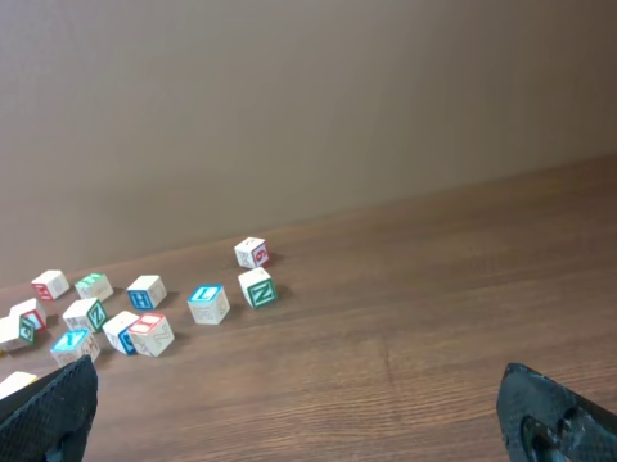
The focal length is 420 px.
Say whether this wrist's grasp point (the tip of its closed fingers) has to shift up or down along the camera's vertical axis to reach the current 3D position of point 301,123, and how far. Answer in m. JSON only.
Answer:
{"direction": "up", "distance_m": 0.186}

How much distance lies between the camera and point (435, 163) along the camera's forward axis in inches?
24.58

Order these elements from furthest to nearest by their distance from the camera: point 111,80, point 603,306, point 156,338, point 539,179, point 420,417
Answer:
1. point 539,179
2. point 111,80
3. point 156,338
4. point 603,306
5. point 420,417

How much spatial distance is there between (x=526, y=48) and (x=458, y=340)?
0.433m

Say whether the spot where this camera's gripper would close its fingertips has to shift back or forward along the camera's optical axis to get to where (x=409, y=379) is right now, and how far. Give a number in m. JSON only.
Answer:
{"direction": "forward", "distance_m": 0.231}

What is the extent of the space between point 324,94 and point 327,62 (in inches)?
1.63

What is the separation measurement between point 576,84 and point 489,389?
0.494 meters

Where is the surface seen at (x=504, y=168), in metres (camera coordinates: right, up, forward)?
(0.296, 0.094, 0.634)

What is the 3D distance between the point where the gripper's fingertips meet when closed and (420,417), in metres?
0.236

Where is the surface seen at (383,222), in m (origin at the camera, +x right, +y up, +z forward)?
(0.103, 0.012, 0.578)

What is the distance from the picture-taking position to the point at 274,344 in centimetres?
39.5

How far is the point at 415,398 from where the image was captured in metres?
0.309

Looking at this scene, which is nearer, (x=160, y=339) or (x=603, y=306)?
(x=603, y=306)

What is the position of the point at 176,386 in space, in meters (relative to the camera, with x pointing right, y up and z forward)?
(-0.118, -0.140, 0.369)

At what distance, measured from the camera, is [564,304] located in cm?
36.6

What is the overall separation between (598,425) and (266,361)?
13.05 inches

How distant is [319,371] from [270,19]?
0.432 m

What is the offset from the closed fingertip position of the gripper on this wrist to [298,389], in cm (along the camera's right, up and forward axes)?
(-0.5, -9.4, 24.4)

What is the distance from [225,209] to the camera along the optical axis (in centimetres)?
63.4

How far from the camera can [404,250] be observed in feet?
1.638

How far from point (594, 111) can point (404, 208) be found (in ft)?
1.012

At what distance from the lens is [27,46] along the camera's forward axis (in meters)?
0.522

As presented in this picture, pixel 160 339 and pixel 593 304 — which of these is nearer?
pixel 593 304

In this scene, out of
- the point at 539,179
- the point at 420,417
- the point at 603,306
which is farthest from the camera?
the point at 539,179

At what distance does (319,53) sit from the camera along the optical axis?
0.550m

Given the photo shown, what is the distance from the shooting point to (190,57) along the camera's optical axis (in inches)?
21.30
